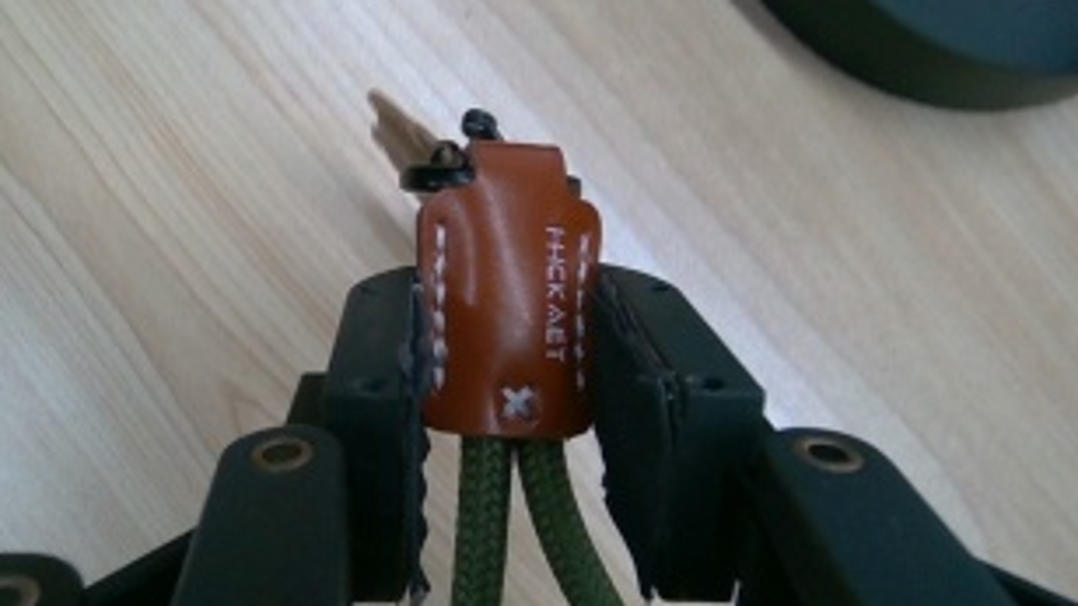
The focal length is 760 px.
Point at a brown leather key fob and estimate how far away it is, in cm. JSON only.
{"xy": [505, 303], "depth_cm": 9.6}
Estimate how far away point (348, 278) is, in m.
0.205
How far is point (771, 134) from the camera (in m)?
0.212
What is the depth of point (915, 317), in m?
0.207
